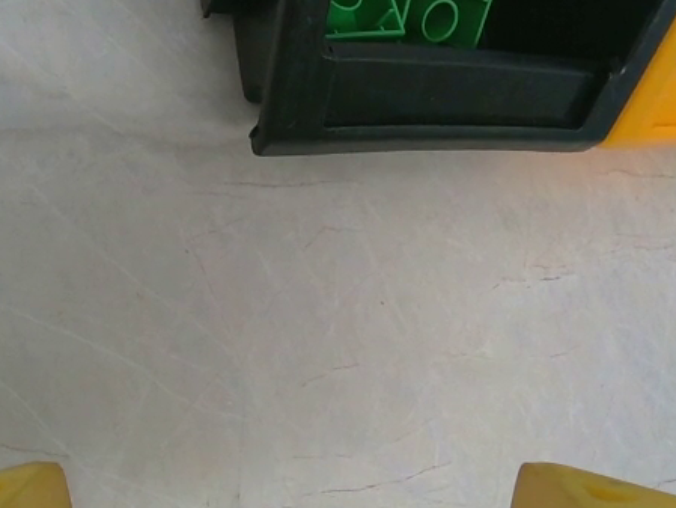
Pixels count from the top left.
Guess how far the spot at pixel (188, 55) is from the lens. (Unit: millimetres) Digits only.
172
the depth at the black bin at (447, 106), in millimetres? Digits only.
165
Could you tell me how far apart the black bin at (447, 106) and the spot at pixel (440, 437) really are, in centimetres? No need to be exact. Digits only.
10
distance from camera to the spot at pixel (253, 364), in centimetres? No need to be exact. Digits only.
16
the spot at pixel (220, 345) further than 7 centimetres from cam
yes
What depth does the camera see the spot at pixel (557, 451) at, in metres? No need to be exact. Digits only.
0.20
